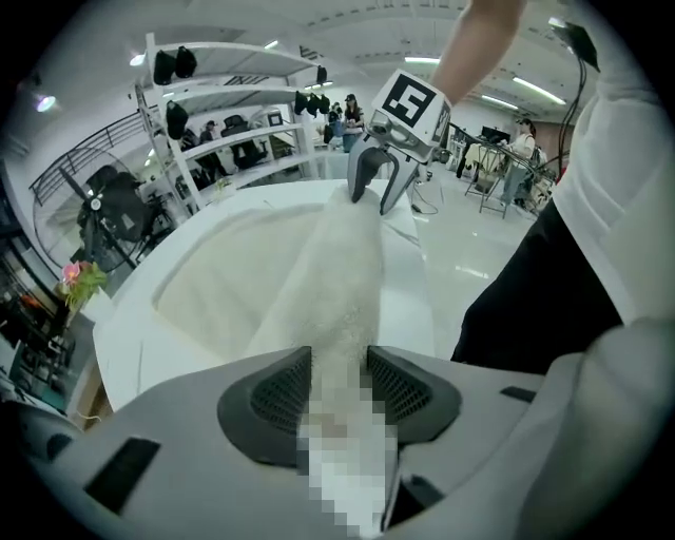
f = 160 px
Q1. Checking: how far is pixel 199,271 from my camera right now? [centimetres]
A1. 22.5 cm.

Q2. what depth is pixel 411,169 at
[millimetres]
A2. 193 mm.

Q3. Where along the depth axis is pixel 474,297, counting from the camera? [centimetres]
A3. 95.1 cm.

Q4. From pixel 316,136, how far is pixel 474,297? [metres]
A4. 3.254 m.

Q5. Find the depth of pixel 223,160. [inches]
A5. 75.1 in.

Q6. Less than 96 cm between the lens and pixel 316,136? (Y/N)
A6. N.

